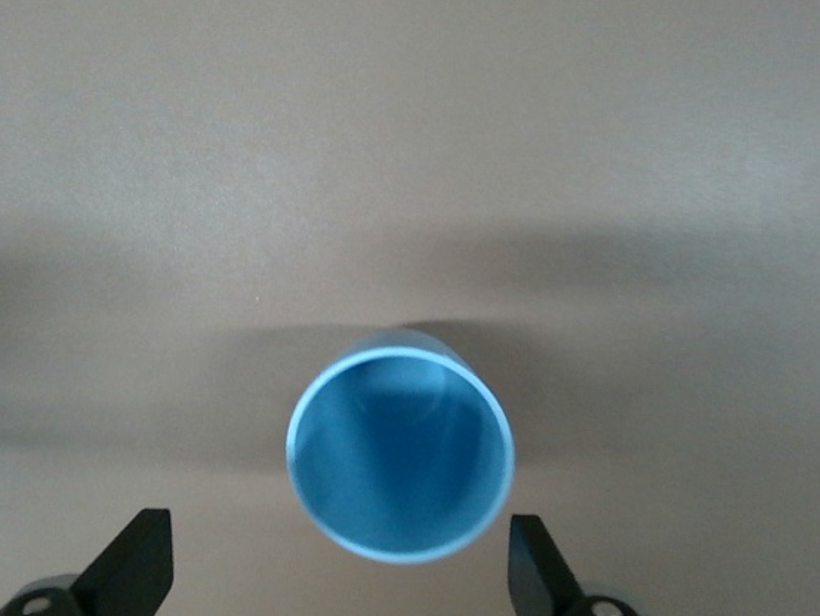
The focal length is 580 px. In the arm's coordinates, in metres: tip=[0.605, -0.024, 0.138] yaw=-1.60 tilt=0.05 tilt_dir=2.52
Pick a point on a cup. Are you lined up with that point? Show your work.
Cup: pixel (400, 444)
Where the gripper would land: (364, 419)
Error right in the picture ≈ 0.017 m
Error up in the picture ≈ -0.011 m
Picture right, in the arm's axes = (cos(yaw), sin(yaw)) = (cos(-1.60), sin(-1.60)) = (-0.029, -1.000)
Picture up, in the arm's axes = (-sin(yaw), cos(yaw)) = (1.000, -0.029)
Move = error right × picture right + error up × picture up = 0.017 × (-0.029, -1.000) + (-0.011) × (1.000, -0.029) = (-0.011, -0.017) m
New position = tip + move = (0.605, -0.024) + (-0.011, -0.017) = (0.594, -0.041) m
Length of the move = √((-0.011)² + (-0.017)²) = 0.02025 m
Lined up (within 0.02 m)? 0.02025 ≥ 0.02, so no
